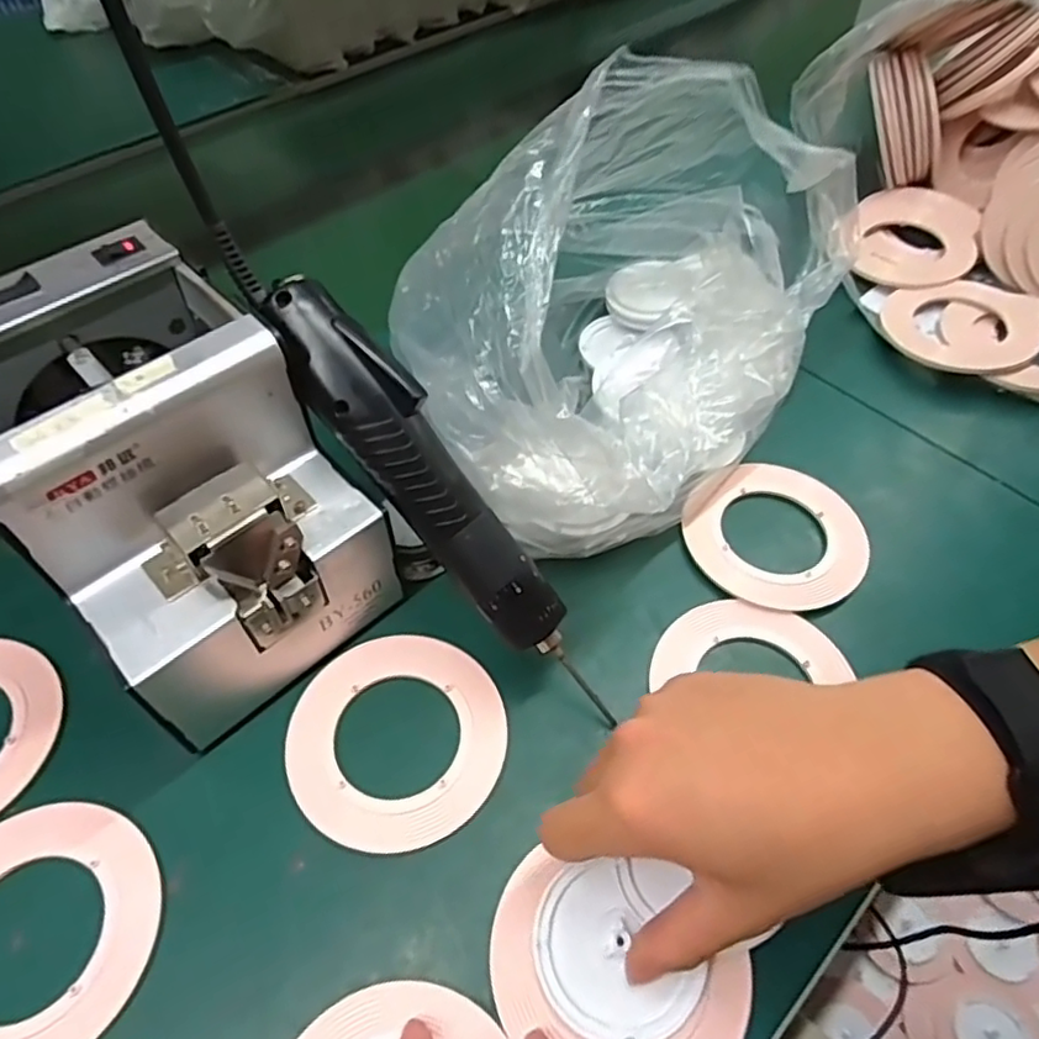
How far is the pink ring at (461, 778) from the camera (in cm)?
34.2
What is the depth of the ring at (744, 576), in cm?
41.1
